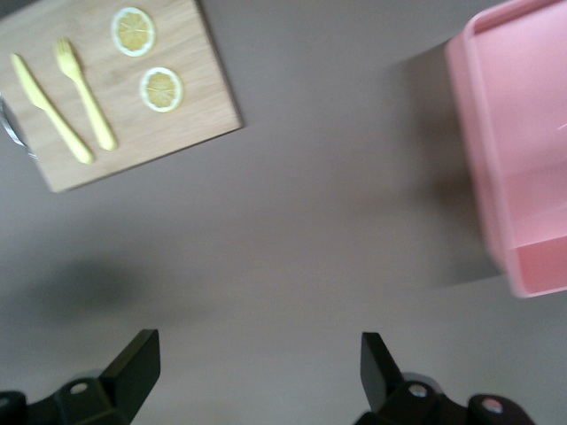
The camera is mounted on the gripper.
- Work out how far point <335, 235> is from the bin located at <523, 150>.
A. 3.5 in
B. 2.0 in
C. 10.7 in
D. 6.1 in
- C
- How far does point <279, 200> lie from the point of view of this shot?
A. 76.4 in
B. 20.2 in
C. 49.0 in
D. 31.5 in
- B
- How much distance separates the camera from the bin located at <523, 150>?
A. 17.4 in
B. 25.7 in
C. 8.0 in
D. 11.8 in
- A
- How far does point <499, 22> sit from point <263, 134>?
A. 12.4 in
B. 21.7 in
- A
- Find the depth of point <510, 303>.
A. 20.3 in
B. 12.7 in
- A
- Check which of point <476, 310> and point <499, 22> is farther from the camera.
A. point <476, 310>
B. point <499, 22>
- A
